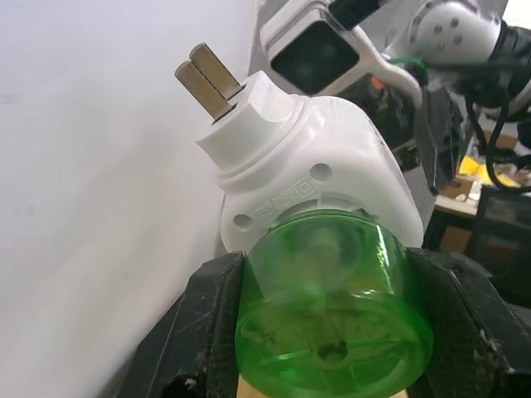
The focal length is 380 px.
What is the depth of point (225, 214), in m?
0.109
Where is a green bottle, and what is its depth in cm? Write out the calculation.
Location: (334, 334)
Edges: (239, 308), (418, 308)
Size in the image = 418 - 239 = 179 px
Actual size ≈ 3.7 cm
Depth = focal length × actual size / size in the image = 380 × 3.7 / 179 = 7.9 cm
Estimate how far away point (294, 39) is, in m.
0.185
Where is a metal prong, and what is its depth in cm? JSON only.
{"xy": [224, 77], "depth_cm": 11.7}
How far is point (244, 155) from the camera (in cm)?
10.0
